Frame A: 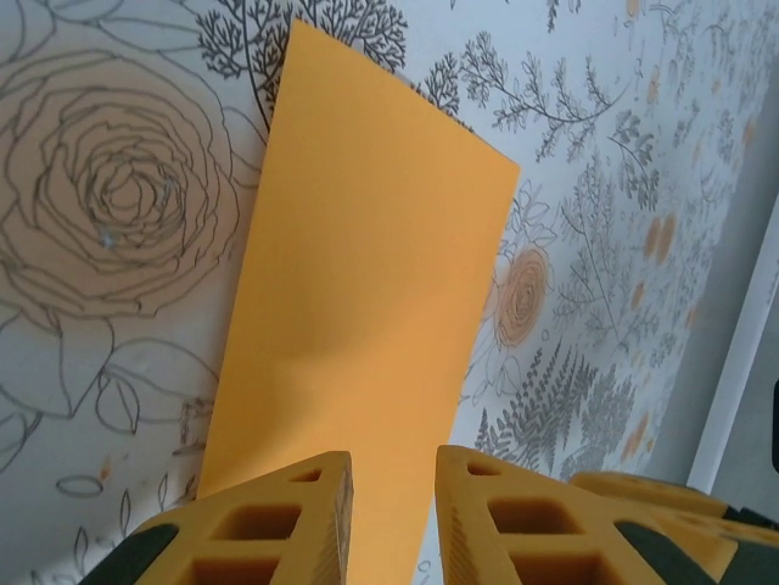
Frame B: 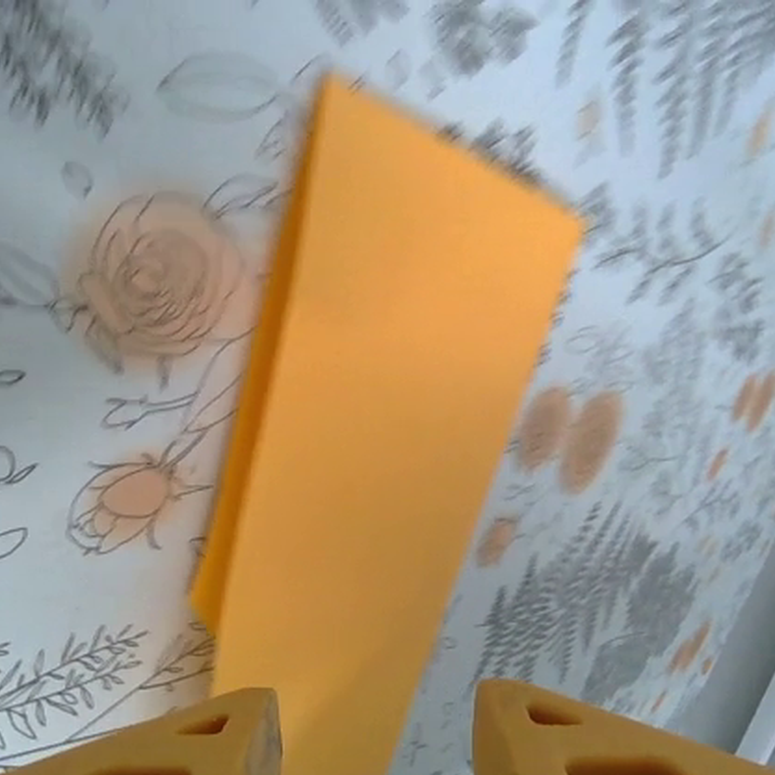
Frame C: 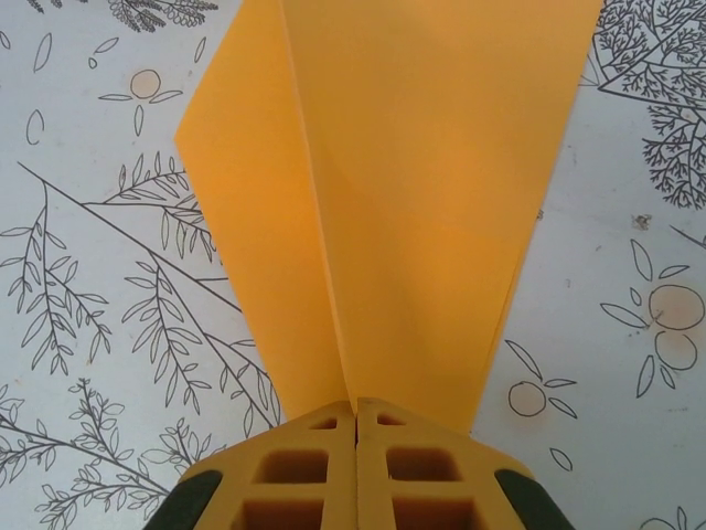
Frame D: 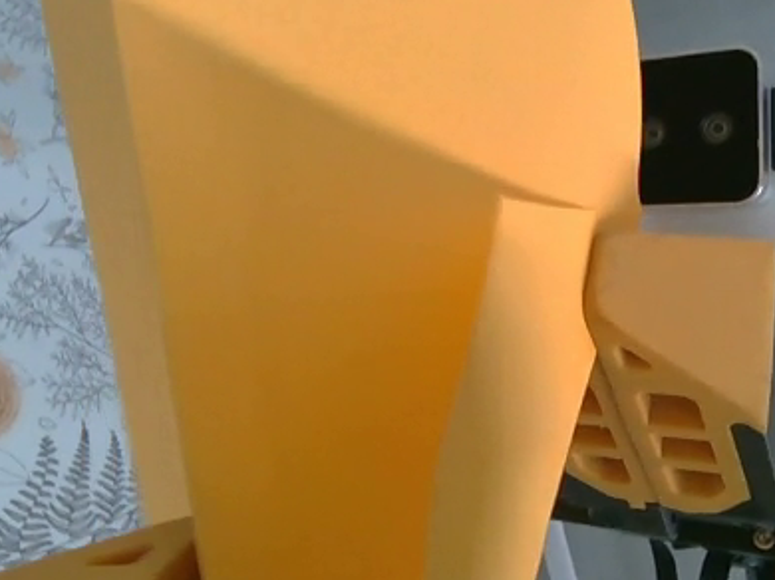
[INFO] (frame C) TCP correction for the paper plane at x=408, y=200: right: 1.3 cm, then up: 3.7 cm
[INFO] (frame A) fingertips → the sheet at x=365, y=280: 4.4 cm
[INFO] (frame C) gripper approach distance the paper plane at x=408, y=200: 3.8 cm
